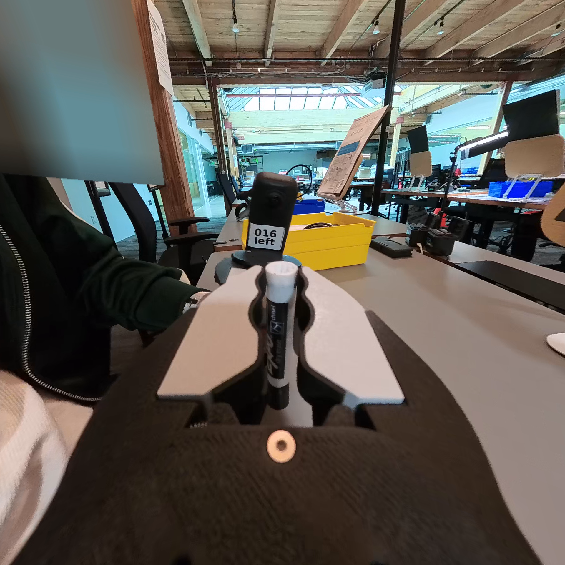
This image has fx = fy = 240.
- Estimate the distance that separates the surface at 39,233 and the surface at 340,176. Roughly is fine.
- That's roughly 1.22 meters.
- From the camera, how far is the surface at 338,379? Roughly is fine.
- Estimated at 0.07 meters.
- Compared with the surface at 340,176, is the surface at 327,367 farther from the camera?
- No.
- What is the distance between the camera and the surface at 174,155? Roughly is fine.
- It's 1.63 meters away.
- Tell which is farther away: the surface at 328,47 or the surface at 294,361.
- Looks like the surface at 328,47.
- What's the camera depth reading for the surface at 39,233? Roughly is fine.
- Looks like 0.28 meters.
